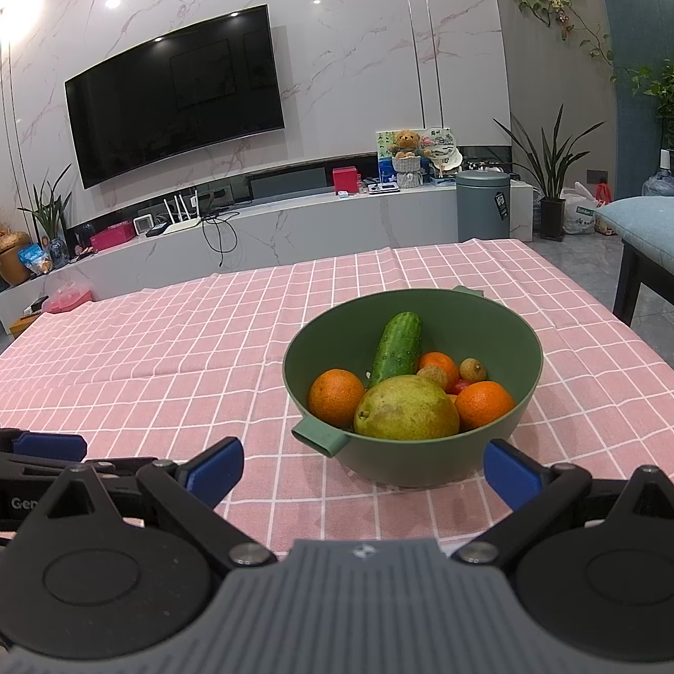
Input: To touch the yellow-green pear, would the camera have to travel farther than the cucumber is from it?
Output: no
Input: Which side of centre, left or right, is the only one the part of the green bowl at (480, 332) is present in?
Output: right
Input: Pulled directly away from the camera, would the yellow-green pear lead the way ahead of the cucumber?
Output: no
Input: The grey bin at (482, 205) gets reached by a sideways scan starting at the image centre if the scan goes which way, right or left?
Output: right
